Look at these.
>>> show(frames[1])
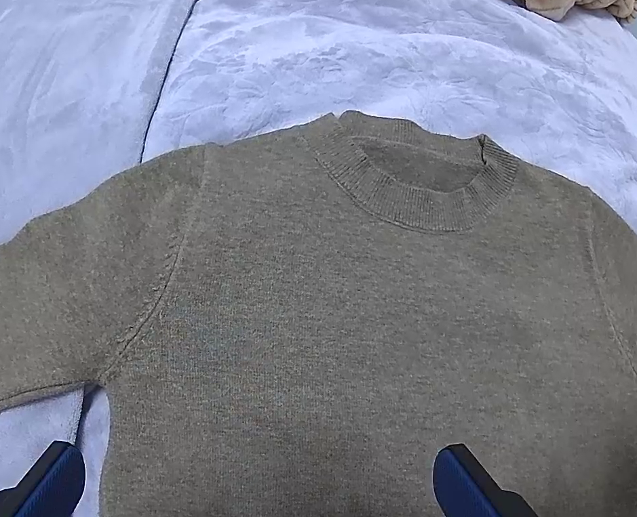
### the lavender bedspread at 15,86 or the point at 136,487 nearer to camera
the point at 136,487

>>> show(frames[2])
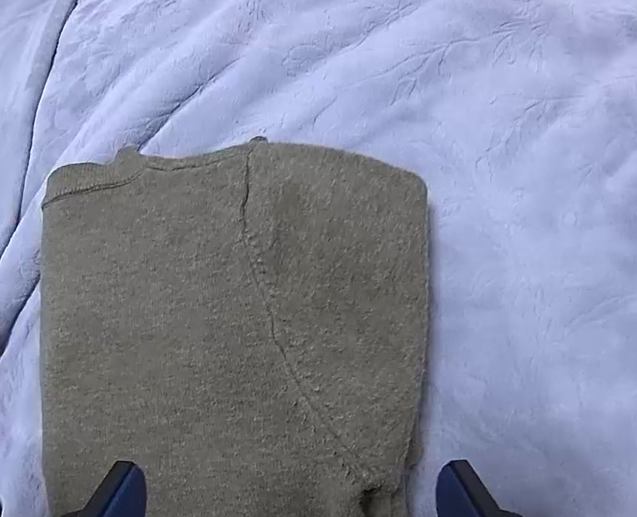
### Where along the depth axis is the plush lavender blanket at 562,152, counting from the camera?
approx. 0.252 m

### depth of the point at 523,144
approx. 0.261 m

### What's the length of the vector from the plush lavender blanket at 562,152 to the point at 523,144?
approx. 0.026 m

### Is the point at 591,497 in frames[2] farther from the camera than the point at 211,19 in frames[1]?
no

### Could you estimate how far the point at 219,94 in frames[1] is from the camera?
approx. 0.328 m

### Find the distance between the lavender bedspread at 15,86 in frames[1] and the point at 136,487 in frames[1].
approx. 0.386 m

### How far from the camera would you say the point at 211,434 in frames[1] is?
approx. 0.226 m

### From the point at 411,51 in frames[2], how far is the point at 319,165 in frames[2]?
approx. 0.122 m

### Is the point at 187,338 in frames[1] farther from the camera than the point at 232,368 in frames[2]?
yes

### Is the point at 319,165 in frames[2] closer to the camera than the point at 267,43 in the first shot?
yes

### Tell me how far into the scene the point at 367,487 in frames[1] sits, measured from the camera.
approx. 0.221 m

